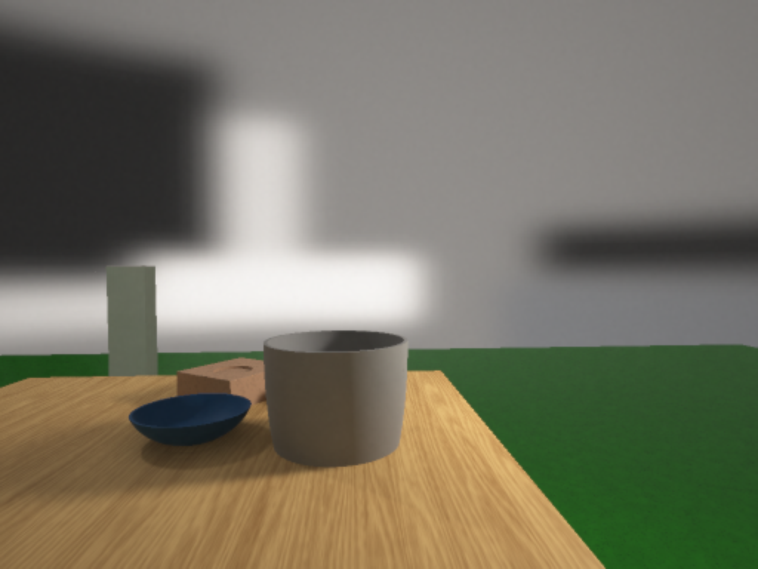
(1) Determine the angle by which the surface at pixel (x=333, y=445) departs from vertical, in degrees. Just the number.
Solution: 8
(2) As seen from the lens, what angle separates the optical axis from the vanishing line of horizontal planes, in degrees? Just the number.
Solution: 2
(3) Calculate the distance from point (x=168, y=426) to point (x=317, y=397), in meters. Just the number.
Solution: 0.217
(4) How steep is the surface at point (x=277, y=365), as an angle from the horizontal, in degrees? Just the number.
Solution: 89
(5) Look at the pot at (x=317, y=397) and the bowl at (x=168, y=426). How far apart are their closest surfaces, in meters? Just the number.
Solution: 0.026
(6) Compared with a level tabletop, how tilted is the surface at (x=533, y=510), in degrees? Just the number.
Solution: 0
